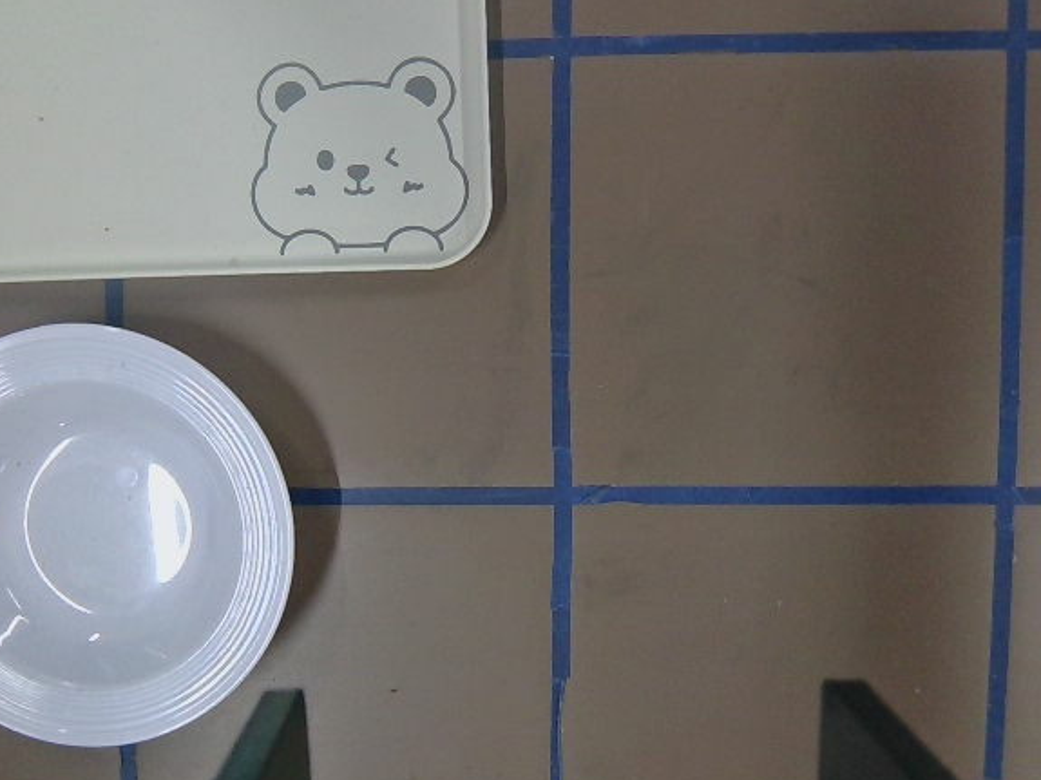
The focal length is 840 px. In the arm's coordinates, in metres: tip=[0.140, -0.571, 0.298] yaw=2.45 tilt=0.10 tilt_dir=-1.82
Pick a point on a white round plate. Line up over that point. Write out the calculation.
White round plate: pixel (104, 536)
Going straight down, the gripper lands at: (544, 504)
Offset right in the picture ≈ -0.243 m
Offset up in the picture ≈ -0.014 m
Picture right, in the arm's axes = (cos(yaw), sin(yaw)) = (cos(2.45), sin(2.45)) = (-0.770, 0.638)
Picture up, in the arm's axes = (-sin(yaw), cos(yaw)) = (-0.638, -0.770)
Move = offset right · picture right + offset up · picture up = -0.243 · (-0.770, 0.638) + (-0.014) · (-0.638, -0.770) = (0.196, -0.144) m
Goal = tip + move = (0.140, -0.571) + (0.196, -0.144) = (0.336, -0.715) m
Distance to move = √(0.196² + (-0.144)²) = 0.243 m
Lined up already (within 0.02 m)? 0.243 ≥ 0.02, so no
